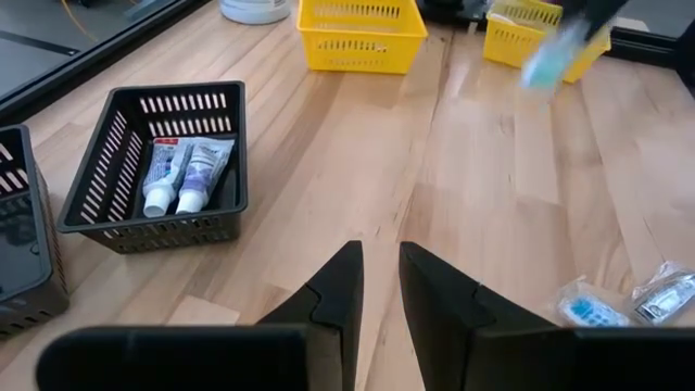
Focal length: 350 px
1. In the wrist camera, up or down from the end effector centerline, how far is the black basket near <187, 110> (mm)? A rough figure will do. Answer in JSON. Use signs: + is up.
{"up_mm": 22}
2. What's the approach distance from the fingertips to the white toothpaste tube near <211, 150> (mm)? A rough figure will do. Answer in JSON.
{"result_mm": 216}
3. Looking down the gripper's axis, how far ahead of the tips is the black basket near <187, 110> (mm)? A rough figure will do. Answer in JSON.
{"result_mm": 237}
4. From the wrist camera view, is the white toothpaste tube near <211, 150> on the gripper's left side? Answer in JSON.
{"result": true}
